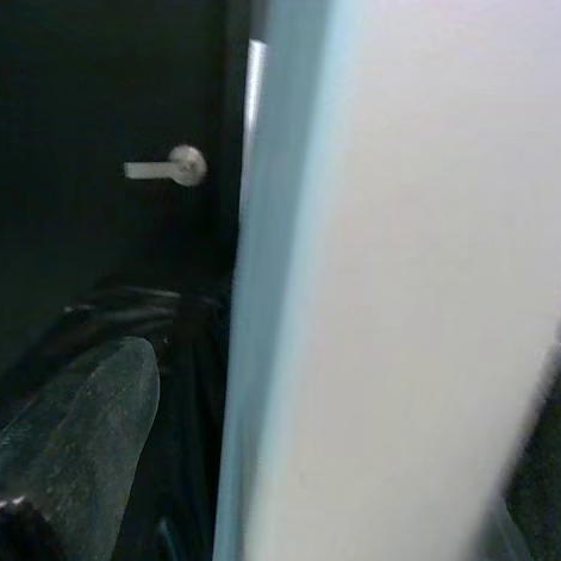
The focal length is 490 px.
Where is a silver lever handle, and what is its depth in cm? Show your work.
Pixel: (186, 166)
Opposite edges: (124, 166), (206, 166)
Size in pixels = 206 - 124 = 82 px
Physical size ≈ 12.5 cm
Depth = focal length * physical size / size in pixels = 490 * 12.5 / 82 = 74.7 cm
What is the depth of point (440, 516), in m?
0.072
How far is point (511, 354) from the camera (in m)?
0.066
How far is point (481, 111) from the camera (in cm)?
5.7
